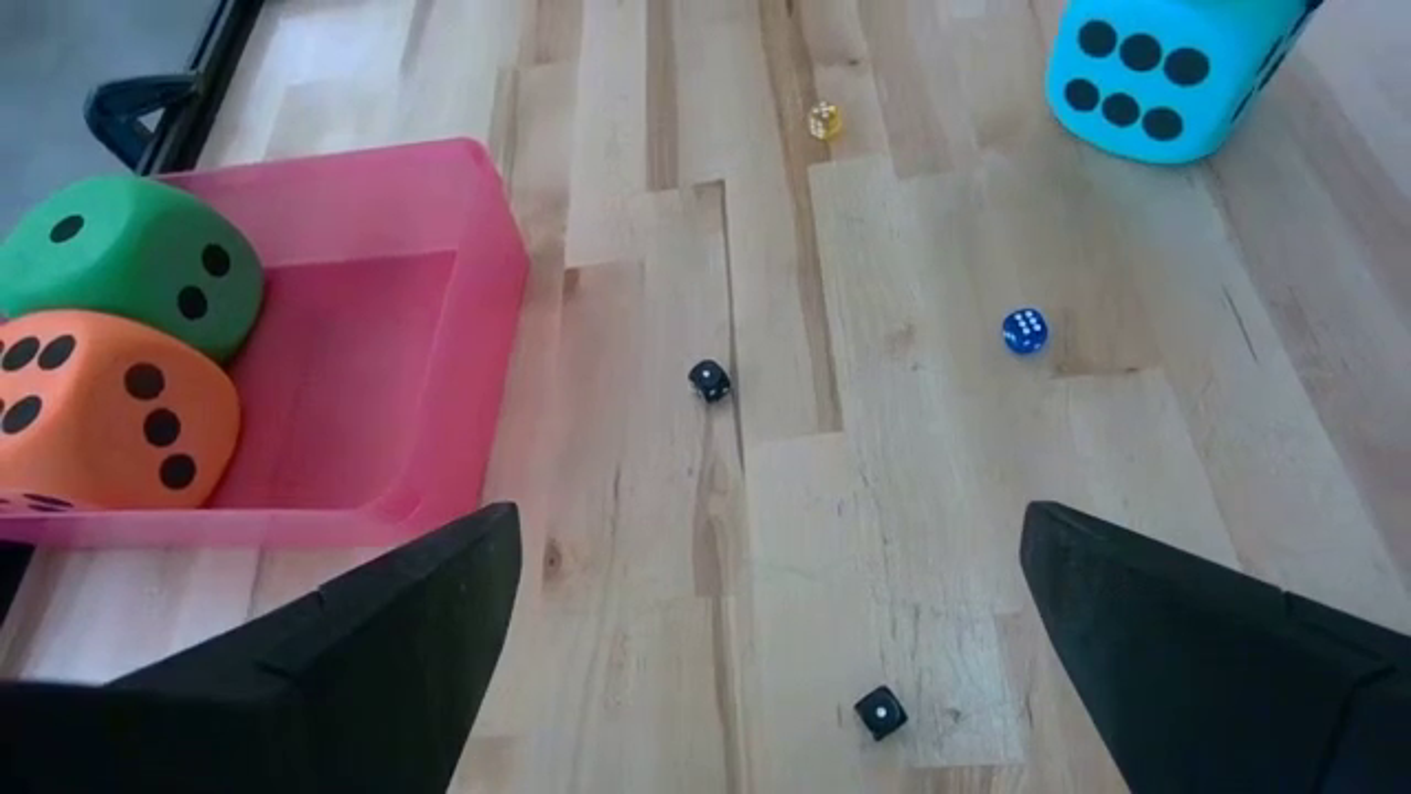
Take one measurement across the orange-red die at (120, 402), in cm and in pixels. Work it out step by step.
Physical span ≈ 8.2 cm
Edge pixels: (120, 318), (120, 508)
Apparent span = 508 - 318 = 190 px
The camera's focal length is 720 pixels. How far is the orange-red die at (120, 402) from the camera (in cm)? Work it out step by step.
Distance from the camera = focal length × physical span / apparent span = 720 × 8.2 / 190 = 31.1 cm
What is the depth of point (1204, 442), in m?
0.273
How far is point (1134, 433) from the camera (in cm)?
27.9
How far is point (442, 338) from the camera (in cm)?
28.7
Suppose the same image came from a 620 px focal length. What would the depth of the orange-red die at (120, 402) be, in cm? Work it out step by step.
Distance from the camera = focal length × physical span / apparent span = 620 × 8.2 / 190 = 26.8 cm
